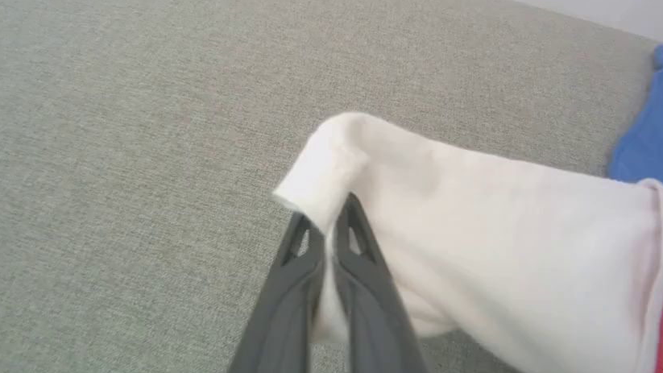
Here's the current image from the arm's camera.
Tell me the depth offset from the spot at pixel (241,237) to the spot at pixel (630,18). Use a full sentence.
The offset in depth of the spot at pixel (630,18) relative to the spot at pixel (241,237) is 0.306 m.
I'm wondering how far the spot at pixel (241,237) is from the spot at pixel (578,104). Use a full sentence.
The actual distance between the spot at pixel (578,104) and the spot at pixel (241,237) is close to 0.228 m.
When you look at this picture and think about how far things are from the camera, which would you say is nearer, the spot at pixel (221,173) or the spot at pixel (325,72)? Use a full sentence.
Depth-wise, of the spot at pixel (221,173) and the spot at pixel (325,72), the nearer is the spot at pixel (221,173).
